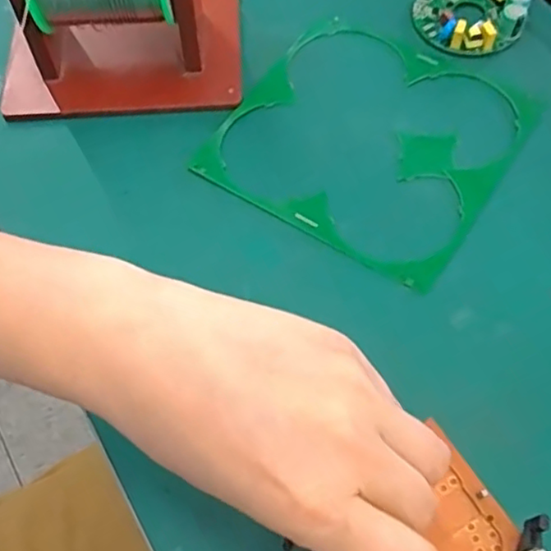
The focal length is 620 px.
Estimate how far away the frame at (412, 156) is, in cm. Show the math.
Edges: (259, 80), (486, 205)
Actual size ≈ 14.3 cm
Size in the image = √((486 - 259)² + (205 - 80)²) = 259 px
Distance = focal length · actual size / size in the image = 620 · 14.3 / 259 = 34.2 cm
